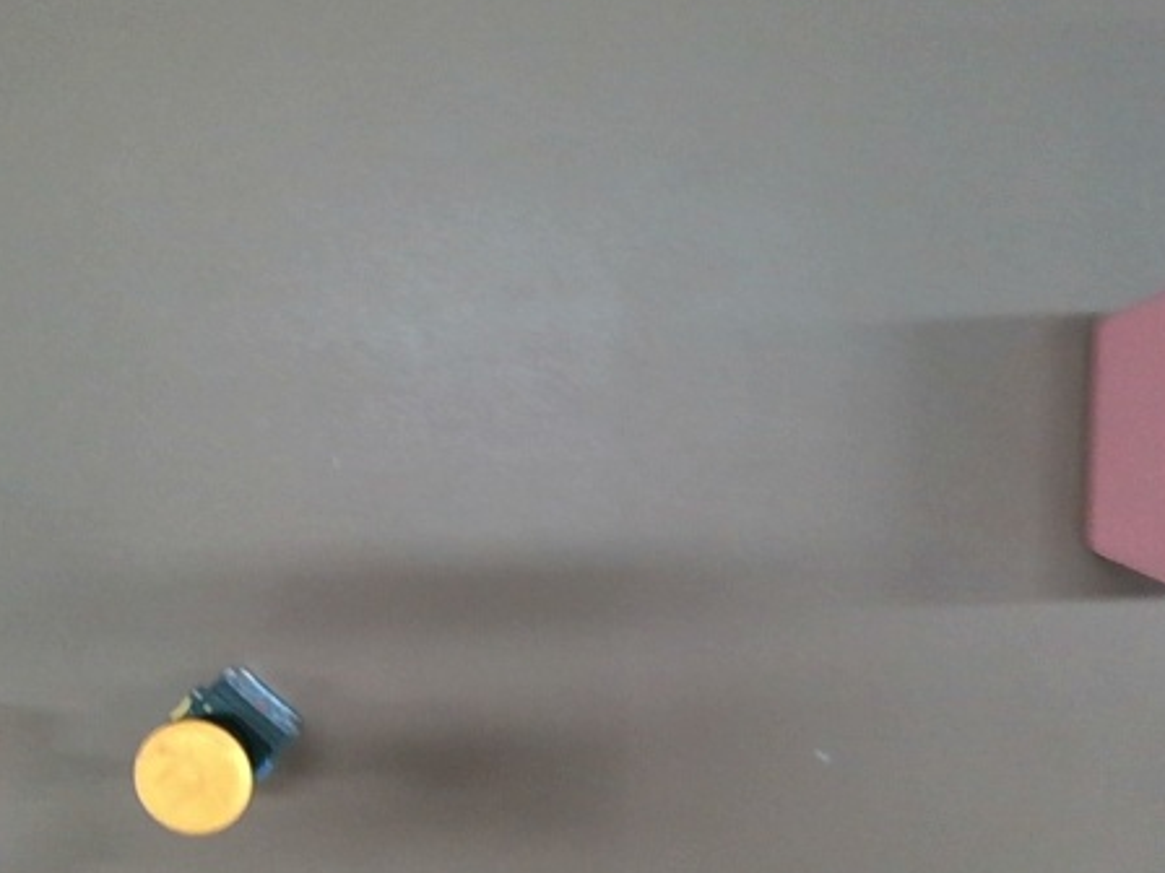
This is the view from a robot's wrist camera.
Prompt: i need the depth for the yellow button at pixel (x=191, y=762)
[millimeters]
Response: 333mm

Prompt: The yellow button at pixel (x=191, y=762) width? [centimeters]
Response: 3.9cm

